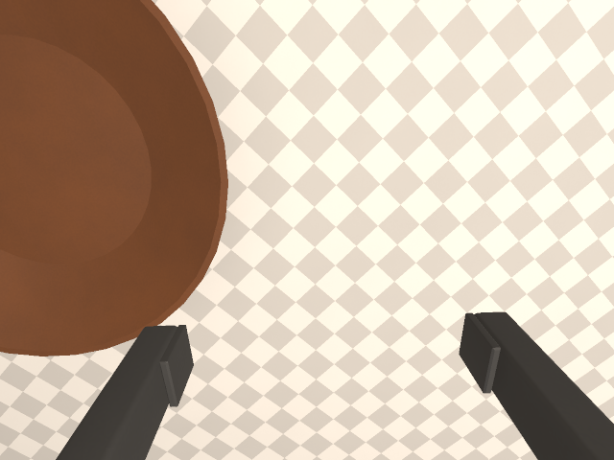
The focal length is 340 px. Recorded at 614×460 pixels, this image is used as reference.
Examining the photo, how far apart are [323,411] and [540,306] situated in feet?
0.464

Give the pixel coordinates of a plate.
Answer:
(101, 173)

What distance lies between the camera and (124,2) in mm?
117

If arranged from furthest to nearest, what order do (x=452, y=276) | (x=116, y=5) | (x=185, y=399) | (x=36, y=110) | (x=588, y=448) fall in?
(x=185, y=399)
(x=452, y=276)
(x=36, y=110)
(x=116, y=5)
(x=588, y=448)

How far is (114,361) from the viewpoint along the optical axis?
0.632 feet

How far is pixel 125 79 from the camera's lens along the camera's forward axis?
0.453ft

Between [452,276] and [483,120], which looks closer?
[483,120]

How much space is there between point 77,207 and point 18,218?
0.028 metres

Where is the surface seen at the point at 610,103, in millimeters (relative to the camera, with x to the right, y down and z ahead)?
(139, -58, 156)

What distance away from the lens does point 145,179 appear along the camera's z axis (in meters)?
0.155

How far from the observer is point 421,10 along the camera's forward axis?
0.140m

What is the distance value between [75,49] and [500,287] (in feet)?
0.754

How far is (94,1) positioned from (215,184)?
7.6cm

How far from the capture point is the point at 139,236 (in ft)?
0.533

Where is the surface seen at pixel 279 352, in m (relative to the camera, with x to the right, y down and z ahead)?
(-0.016, 0.070, 0.195)

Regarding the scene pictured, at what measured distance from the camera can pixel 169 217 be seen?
156 millimetres

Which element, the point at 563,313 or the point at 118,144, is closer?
the point at 118,144

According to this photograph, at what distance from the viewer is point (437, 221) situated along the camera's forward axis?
17.2 cm
